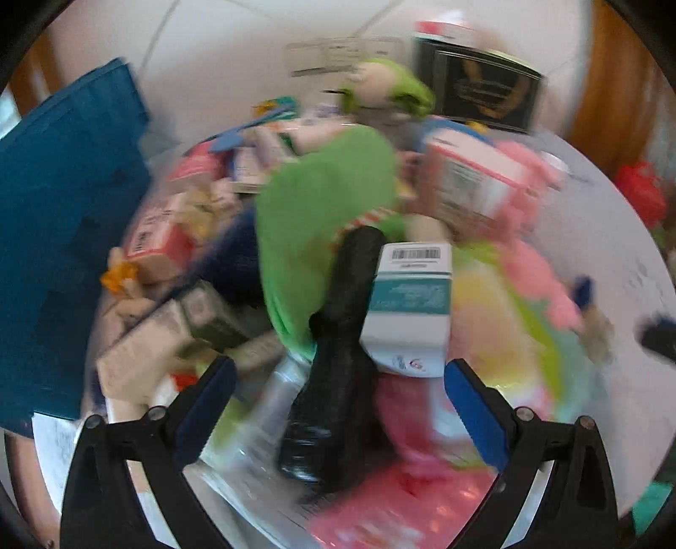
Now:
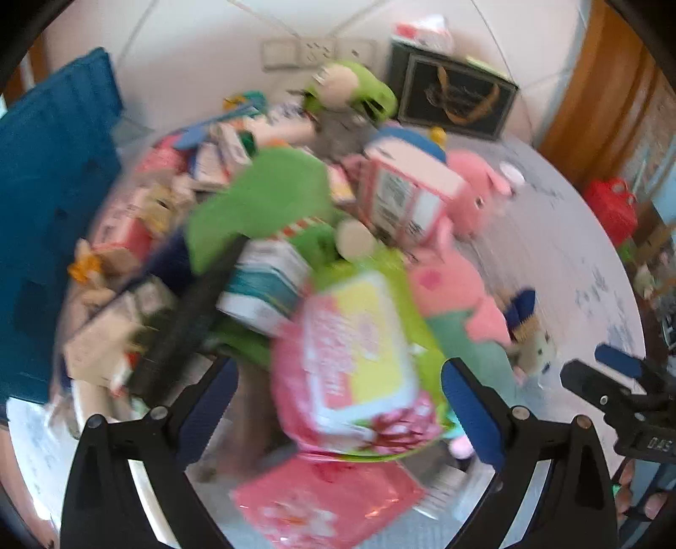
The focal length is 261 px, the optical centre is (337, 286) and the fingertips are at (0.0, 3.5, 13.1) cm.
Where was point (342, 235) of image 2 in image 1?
[417, 227]
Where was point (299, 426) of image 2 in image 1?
[411, 436]
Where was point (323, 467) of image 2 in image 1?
[413, 481]
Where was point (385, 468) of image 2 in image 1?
[477, 478]
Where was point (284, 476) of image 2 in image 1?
[370, 495]
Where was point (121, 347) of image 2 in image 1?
[166, 362]
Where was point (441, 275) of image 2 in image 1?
[516, 265]
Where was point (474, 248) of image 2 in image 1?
[532, 240]
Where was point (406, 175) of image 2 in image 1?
[471, 162]
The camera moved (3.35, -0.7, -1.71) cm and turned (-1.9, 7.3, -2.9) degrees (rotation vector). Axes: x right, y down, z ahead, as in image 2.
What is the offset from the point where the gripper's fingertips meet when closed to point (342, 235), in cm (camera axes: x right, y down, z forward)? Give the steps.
In image 1: (417, 227)
Lens distortion: too large to triangulate
Depth: about 22.9 cm
Right of the camera = (x - centre x) * depth / focal length = (342 - 337) * 22.9 / 261 = 0.4 cm
Down from the camera = (y - centre y) * depth / focal length = (235 - 286) * 22.9 / 261 = -4.5 cm
From the fingertips = (right, down, depth) - fingertips = (0.4, -4.5, 22.9) - (0.0, 3.5, 13.1) = (0.4, -8.0, 9.8) cm
Would closing now pinch that exact spot? no
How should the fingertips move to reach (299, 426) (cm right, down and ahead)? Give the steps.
In image 1: (411, 436)
Lens distortion: too large to triangulate
Depth: about 14.4 cm
Right of the camera: about -2.4 cm
Down from the camera: about 8.7 cm
From the fingertips = (right, down, depth) - fingertips = (-2.4, 8.7, 14.4) - (0.0, 3.5, 13.1) = (-2.4, 5.2, 1.3) cm
Would closing now pinch that exact spot? no
